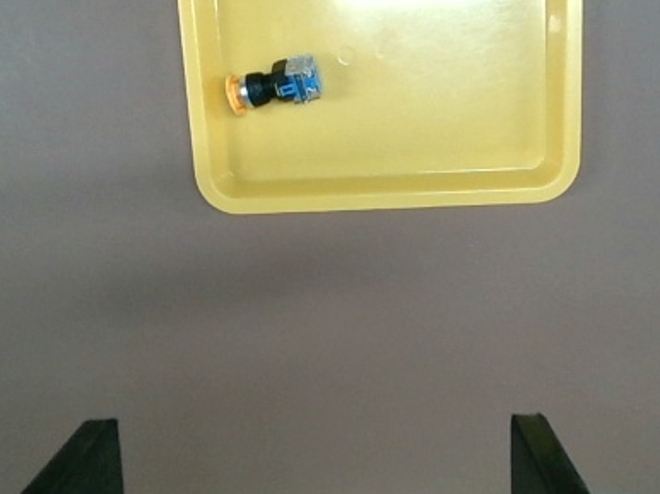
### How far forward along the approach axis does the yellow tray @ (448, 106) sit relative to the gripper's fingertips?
430mm forward.

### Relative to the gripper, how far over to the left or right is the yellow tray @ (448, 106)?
About 93mm to the right, I think.

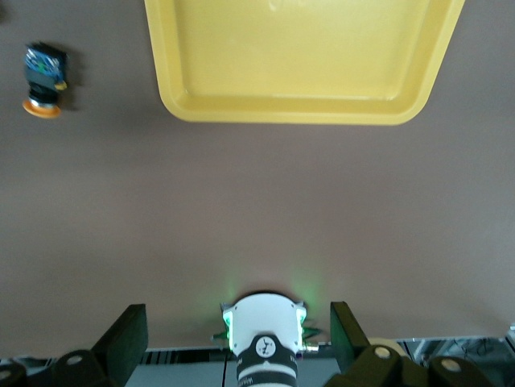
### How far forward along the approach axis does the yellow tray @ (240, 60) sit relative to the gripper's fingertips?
238mm forward.

